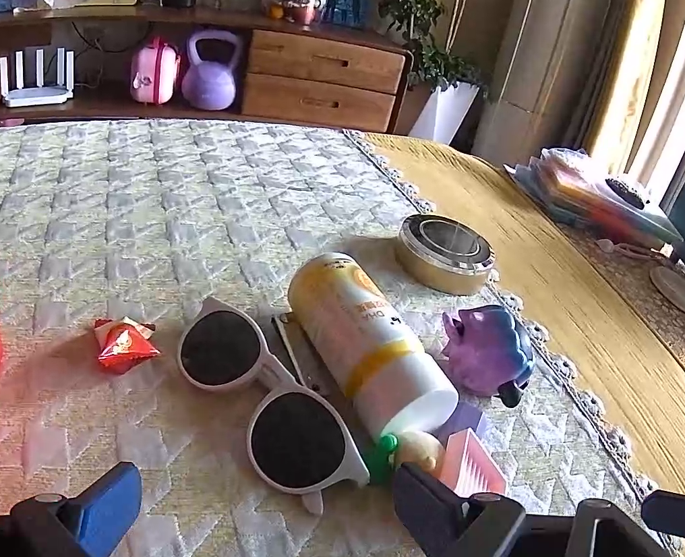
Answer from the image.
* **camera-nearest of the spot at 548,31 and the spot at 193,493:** The spot at 193,493
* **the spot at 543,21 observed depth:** 1.52 meters
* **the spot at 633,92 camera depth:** 1.43 meters
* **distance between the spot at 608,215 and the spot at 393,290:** 0.38 meters
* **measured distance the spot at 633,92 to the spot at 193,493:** 1.79 meters
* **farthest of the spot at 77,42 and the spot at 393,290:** The spot at 77,42
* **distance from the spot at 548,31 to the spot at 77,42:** 1.64 meters
